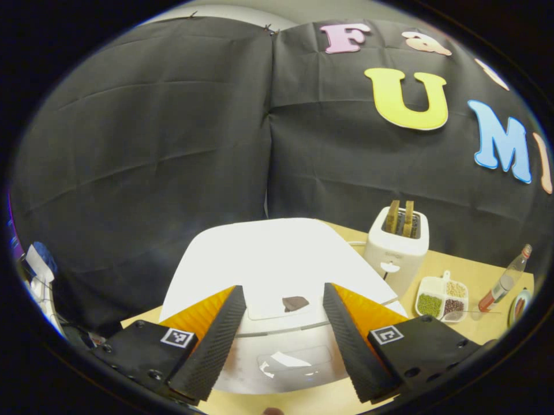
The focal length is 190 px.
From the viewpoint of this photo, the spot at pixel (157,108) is 42.2 centimeters away.
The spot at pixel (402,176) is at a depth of 49.2 centimeters.
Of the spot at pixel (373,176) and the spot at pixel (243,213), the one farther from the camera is the spot at pixel (243,213).
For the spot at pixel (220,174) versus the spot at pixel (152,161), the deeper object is the spot at pixel (220,174).
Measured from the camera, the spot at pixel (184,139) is 52.7 centimeters away.
